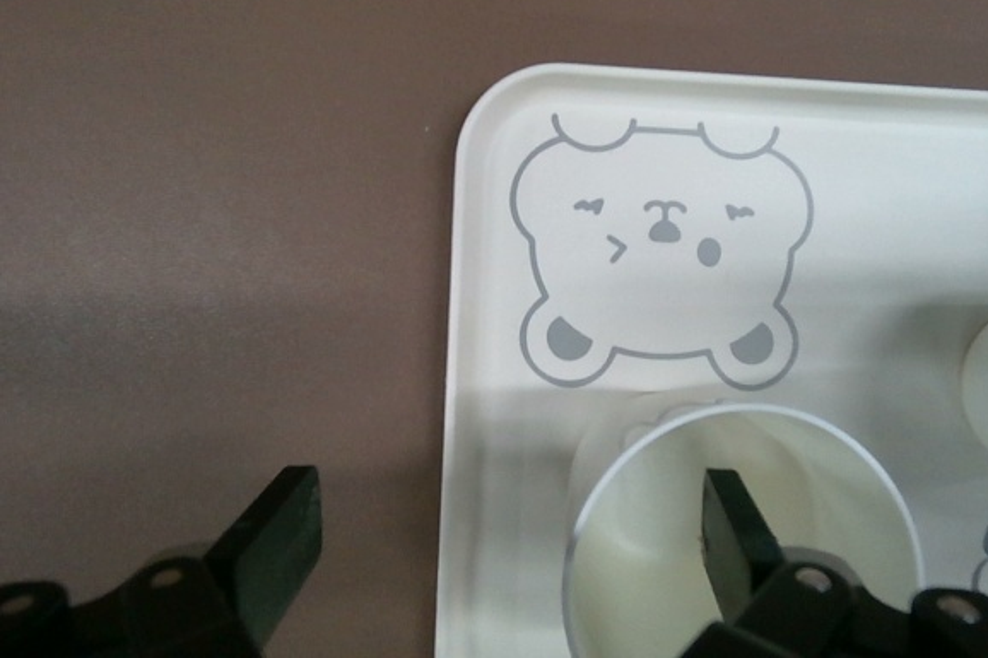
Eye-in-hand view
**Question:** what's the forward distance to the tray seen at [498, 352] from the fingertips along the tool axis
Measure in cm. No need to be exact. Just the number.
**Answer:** 6

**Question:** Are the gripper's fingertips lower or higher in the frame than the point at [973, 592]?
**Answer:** higher

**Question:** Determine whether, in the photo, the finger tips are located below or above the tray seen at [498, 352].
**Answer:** below

